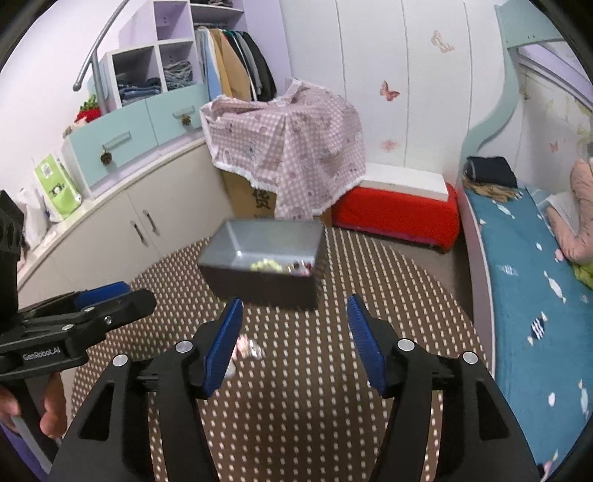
Q: Is the carton at 252,201 nearer the camera than the jewelry at 248,349, or is it the reverse?
A: Pretty sure it's the jewelry.
Q: How far is it from the carton at 252,201 over to the jewelry at 248,349, in m?
A: My estimate is 0.971 metres.
Q: If I'm looking through this camera, how far away is the spot at pixel 235,311, in m?
A: The spot at pixel 235,311 sits about 0.106 metres away.
Q: Is the red bench at 397,211 less than 2 metres from the camera? (yes/no)
A: yes
Q: Which is further off, the spot at pixel 302,300 or the spot at pixel 215,330?
A: The spot at pixel 302,300.
